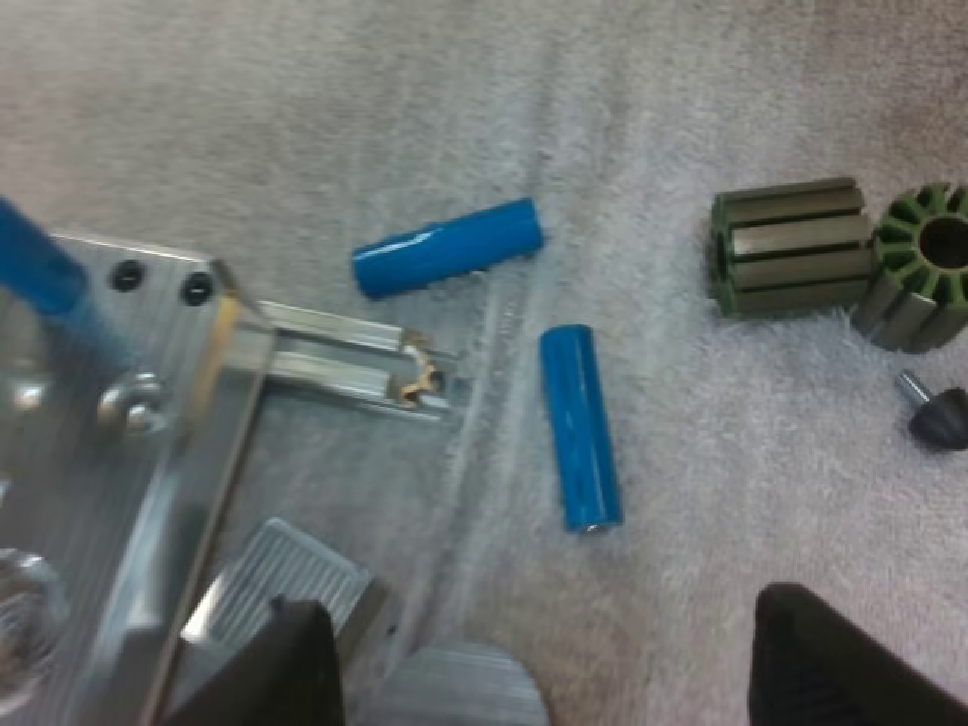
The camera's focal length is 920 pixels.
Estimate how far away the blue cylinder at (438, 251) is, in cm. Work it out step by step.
True span ≈ 6.4 cm
Opposite edges: (355, 277), (537, 221)
Span in pixels = √((537 - 355)² + (277 - 221)²) = 190 px
Distance = focal length · true span / span in pixels = 920 · 6.4 / 190 = 31.0 cm
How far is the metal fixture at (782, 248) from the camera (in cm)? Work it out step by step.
True span ≈ 5.1 cm
Opposite edges: (710, 258), (870, 238)
Span in pixels = √((870 - 710)² + (258 - 238)²) = 161 px
Distance = focal length · true span / span in pixels = 920 · 5.1 / 161 = 29.1 cm
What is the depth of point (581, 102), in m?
0.339
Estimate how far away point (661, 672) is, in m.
0.273
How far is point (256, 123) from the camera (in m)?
0.351
